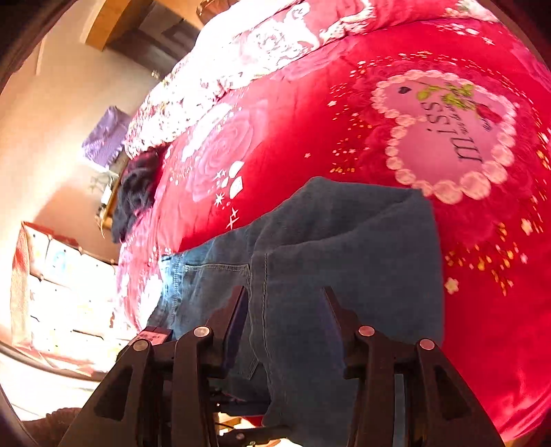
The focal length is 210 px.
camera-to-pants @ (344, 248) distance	17 centimetres
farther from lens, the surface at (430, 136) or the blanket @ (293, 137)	The blanket @ (293, 137)
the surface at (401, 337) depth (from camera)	12 centimetres
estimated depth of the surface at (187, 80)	50 centimetres
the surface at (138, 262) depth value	58 centimetres
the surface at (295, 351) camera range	16 centimetres
